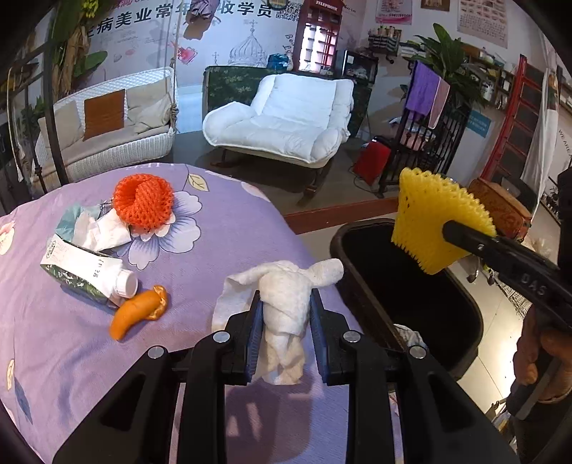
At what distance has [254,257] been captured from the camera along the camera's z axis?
9.26 inches

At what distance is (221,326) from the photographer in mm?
122

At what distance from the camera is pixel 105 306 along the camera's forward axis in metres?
0.166

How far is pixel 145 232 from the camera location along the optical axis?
23.8cm

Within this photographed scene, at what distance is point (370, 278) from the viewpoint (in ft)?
1.612

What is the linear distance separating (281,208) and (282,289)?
1.066 meters

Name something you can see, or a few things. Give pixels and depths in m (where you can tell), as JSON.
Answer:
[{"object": "orange foam net", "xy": [143, 203]}, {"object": "crumpled white tissue", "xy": [286, 303], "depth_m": 0.103}, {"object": "peel", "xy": [138, 316], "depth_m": 0.166}, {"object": "tube", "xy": [89, 273]}, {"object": "black bin", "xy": [462, 303], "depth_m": 0.288}, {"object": "table", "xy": [228, 220], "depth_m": 0.273}]

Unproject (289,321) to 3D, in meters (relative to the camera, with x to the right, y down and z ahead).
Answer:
(0.001, 0.039, 0.101)

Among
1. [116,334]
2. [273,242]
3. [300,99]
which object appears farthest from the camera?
[300,99]

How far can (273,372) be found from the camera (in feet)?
0.348

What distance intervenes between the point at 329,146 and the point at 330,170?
2.226 feet

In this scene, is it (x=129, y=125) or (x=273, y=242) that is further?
(x=129, y=125)

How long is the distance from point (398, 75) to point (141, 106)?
2580 millimetres

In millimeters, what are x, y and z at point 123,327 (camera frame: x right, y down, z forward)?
(-157, 85, 155)

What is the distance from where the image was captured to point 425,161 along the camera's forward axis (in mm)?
1485

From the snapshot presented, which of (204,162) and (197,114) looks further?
(197,114)

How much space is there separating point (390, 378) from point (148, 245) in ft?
0.884

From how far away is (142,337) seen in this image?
0.157 metres
